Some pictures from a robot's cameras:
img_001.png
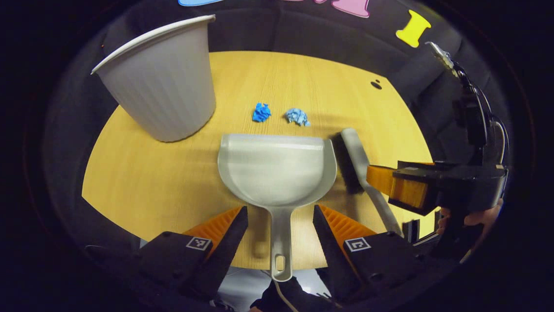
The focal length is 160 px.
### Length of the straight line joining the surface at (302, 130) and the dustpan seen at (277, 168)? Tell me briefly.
Just about 0.114 m.

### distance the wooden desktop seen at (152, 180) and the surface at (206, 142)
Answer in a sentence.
It comes to 0.151 m.

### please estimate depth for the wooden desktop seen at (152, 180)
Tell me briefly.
Somewhere near 0.241 m.

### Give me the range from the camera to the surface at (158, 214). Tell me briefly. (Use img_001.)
Somewhere near 0.212 m.

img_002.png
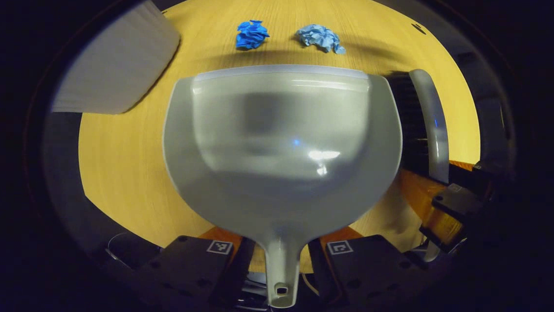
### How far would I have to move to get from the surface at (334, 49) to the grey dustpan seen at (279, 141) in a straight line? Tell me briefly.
approx 0.148 m

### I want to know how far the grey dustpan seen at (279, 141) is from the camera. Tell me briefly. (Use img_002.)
Maybe 0.144 m.

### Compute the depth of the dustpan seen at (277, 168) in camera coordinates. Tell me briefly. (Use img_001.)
Roughly 0.269 m from the viewpoint.

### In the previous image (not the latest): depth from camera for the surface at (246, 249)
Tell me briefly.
About 0.205 m.

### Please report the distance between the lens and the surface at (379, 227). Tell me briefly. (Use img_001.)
About 0.231 m.

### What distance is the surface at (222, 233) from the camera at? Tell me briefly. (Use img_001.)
0.094 m or so.

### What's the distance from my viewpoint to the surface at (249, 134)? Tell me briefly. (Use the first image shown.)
0.279 m or so.

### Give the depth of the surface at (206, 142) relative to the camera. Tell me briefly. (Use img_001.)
Depth: 0.293 m.

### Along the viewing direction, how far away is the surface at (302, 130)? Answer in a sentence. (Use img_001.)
I'd estimate 0.322 m.

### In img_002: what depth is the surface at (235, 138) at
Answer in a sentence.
I'd estimate 0.144 m.

